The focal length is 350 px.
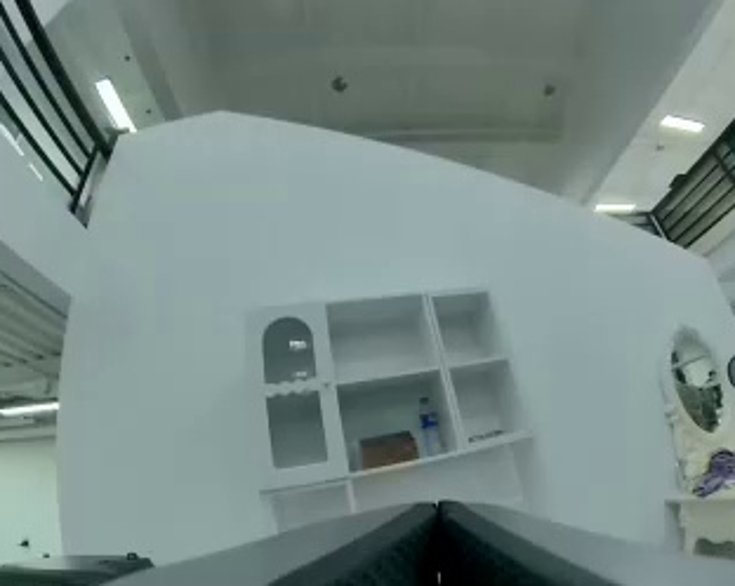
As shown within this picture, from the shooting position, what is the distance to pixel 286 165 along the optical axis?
224.0 cm

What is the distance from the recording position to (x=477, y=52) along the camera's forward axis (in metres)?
4.495

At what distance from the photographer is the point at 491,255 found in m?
1.821

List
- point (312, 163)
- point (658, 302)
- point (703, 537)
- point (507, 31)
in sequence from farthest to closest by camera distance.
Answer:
1. point (507, 31)
2. point (312, 163)
3. point (658, 302)
4. point (703, 537)

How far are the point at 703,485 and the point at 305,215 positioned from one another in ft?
8.114

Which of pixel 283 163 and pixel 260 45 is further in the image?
pixel 260 45

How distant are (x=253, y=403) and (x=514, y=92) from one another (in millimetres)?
5838

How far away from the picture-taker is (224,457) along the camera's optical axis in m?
1.448

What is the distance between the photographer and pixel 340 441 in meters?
1.155

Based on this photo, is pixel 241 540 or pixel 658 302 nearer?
pixel 241 540

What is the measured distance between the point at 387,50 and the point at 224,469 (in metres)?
5.214

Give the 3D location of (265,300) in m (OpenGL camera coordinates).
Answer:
(-0.508, -0.031, -1.779)

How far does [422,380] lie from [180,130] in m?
2.529

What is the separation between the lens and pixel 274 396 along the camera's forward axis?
1228 mm

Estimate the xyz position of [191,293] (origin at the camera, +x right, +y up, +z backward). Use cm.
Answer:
(-91.7, 1.1, -183.2)

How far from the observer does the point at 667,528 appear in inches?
42.82

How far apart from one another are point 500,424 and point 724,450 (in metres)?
1.196

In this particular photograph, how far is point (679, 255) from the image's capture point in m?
1.856

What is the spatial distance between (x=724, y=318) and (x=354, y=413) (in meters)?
2.402

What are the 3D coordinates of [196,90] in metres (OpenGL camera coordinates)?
(-2.177, 2.515, -4.117)

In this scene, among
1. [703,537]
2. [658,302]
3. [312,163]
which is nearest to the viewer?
[703,537]

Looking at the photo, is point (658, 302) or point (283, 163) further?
point (283, 163)

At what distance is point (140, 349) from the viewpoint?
5.607 feet
